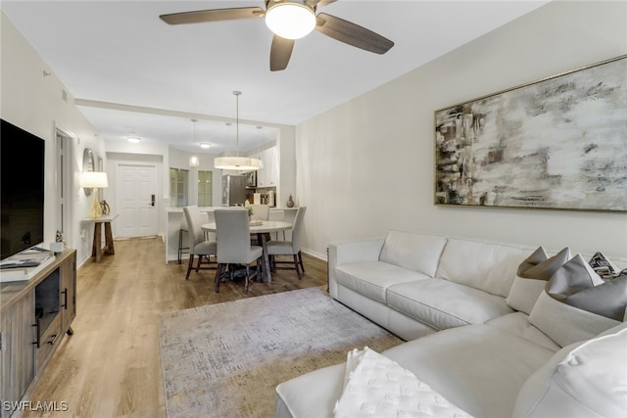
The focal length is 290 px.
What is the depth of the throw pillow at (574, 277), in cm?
139.9
